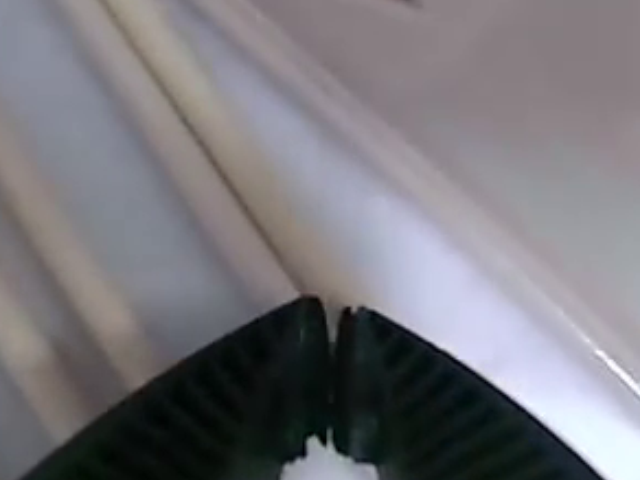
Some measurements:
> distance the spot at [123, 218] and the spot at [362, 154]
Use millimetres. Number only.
35
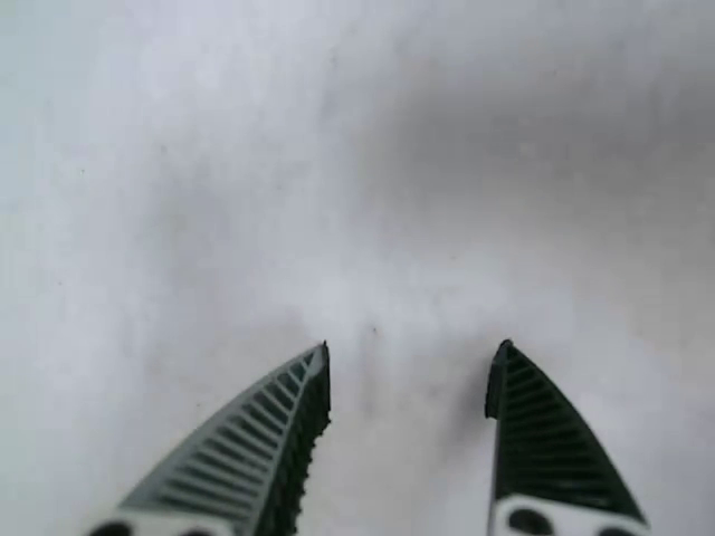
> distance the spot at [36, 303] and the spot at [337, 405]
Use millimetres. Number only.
135
